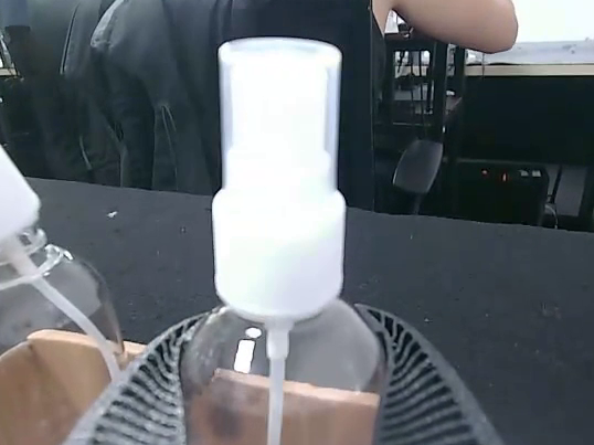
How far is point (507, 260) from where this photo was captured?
0.28m

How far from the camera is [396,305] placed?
0.822 ft

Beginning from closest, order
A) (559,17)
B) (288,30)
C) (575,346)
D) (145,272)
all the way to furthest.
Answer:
(575,346) < (145,272) < (288,30) < (559,17)

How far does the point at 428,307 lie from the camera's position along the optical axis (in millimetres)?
247

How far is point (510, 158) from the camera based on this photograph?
1519 millimetres

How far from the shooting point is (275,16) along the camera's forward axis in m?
0.53

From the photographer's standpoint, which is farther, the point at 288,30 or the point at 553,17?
the point at 553,17

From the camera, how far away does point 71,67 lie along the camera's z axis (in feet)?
1.84

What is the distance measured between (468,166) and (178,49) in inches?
45.15

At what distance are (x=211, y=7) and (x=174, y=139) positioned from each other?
0.475 feet

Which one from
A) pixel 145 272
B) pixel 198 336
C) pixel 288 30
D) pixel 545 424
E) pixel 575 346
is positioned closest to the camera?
pixel 198 336

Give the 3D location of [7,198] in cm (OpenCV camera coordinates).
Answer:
(-6.3, -0.5, 11.1)

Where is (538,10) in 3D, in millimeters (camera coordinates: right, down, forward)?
(768, -674, 1593)

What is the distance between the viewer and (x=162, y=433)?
0.281 ft

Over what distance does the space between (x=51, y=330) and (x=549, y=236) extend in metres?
0.28

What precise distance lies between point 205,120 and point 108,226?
257 mm

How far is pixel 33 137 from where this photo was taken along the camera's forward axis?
1.71 metres

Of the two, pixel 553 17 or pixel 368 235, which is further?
pixel 553 17

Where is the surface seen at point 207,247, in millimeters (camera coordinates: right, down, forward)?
(-54, 15, 302)

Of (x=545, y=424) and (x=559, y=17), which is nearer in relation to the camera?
(x=545, y=424)

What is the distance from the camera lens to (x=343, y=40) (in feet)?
1.81

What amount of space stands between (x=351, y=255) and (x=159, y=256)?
113 millimetres

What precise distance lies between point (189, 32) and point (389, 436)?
0.52 meters
